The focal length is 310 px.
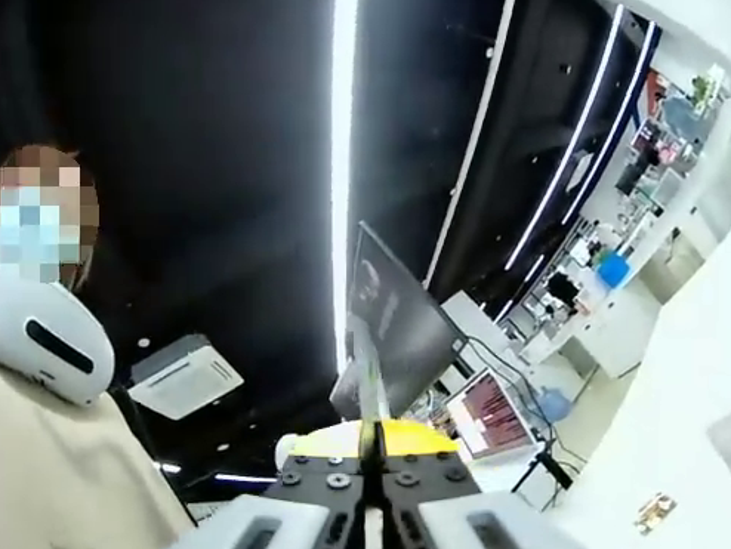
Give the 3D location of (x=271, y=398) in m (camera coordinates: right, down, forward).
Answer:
(-1.229, 1.603, 3.688)

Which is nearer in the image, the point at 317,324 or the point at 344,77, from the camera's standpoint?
the point at 344,77

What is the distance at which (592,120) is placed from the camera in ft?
10.94

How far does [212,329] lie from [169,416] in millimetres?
1275

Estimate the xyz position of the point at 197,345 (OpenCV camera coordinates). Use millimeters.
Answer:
(-1379, 571, 2242)

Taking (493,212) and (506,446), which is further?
(493,212)

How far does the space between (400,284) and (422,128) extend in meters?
2.07

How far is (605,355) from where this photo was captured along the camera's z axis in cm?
217.0

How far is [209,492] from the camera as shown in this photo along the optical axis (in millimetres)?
4115

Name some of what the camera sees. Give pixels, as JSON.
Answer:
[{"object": "white headset", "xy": [30, 326]}]

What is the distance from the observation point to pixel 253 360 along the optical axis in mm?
3030

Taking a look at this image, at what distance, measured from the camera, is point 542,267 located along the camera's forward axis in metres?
5.23

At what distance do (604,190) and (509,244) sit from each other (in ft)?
6.90

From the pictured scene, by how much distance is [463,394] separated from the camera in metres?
0.77

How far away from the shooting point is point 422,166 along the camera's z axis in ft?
8.48

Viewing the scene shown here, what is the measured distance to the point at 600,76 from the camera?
2618 millimetres

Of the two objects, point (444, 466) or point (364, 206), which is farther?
point (364, 206)

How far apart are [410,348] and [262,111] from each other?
1.57 meters
